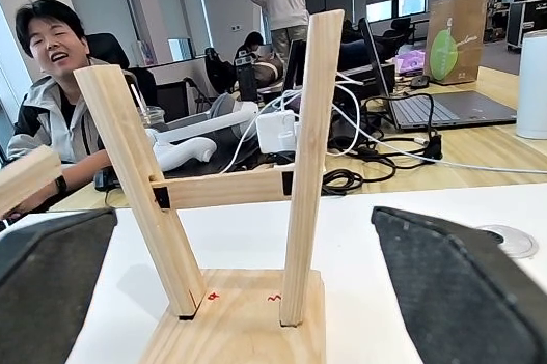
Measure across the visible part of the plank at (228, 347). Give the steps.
Physical size ≈ 13.6 cm
Edges: (147, 347), (324, 347)
Size in the image = 324 − 147 = 177 px
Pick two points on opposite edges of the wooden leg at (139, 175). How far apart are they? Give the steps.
Physical size ≈ 20.9 cm
Edges: (95, 66), (195, 311)
Size in the image = √((195 − 95)² + (311 − 66)²) = 265 px
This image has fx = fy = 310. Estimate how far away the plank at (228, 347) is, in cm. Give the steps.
Distance = focal length × physical size / size in the image = 310 × 13.6 / 177 = 23.8 cm
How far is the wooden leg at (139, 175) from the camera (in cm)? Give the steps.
Distance = focal length × physical size / size in the image = 310 × 20.9 / 265 = 24.4 cm
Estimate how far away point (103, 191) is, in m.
0.696
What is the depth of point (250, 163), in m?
0.657
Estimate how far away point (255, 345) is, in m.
0.235
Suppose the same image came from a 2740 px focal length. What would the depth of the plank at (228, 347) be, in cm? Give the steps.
Distance = focal length × physical size / size in the image = 2740 × 13.6 / 177 = 210.5 cm
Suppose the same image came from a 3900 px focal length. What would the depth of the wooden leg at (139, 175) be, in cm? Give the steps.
Distance = focal length × physical size / size in the image = 3900 × 20.9 / 265 = 307.6 cm
